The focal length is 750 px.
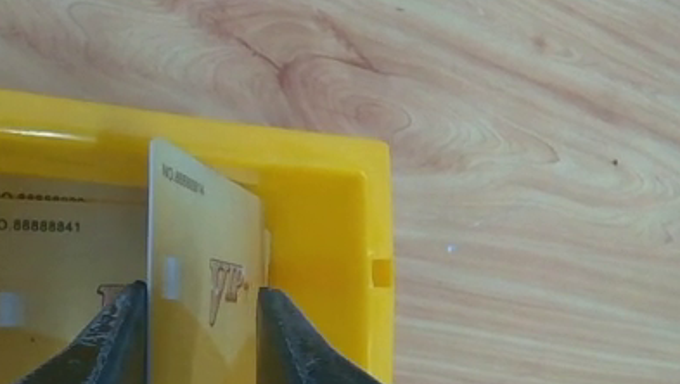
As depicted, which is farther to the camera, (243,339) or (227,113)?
(227,113)

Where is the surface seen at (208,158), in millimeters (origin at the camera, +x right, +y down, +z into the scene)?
(-31, -8, 172)

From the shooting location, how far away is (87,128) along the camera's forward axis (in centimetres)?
15.4

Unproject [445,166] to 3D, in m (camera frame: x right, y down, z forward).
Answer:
(0.042, -0.010, 0.325)

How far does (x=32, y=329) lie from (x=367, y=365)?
8.5 centimetres

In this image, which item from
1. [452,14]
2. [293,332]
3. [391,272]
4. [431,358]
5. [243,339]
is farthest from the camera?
[452,14]

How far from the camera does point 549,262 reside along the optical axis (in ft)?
1.165

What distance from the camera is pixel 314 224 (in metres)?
0.207

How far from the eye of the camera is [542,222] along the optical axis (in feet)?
1.166

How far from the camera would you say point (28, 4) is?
8.90 inches

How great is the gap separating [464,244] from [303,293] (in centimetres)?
13.1

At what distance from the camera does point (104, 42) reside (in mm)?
240

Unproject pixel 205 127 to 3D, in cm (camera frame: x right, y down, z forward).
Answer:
(-3.2, -1.5, 17.3)

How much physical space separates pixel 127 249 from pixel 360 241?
6.2cm

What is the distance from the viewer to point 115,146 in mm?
160

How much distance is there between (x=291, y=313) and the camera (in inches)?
4.98

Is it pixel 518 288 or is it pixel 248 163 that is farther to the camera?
pixel 518 288

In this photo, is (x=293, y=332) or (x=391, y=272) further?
(x=391, y=272)

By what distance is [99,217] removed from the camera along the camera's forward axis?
0.191 meters

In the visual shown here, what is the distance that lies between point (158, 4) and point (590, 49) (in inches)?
9.01

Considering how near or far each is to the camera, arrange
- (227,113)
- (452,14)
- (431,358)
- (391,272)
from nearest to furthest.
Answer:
(391,272) < (227,113) < (431,358) < (452,14)

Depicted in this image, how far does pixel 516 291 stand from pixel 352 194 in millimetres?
166

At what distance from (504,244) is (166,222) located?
0.228m
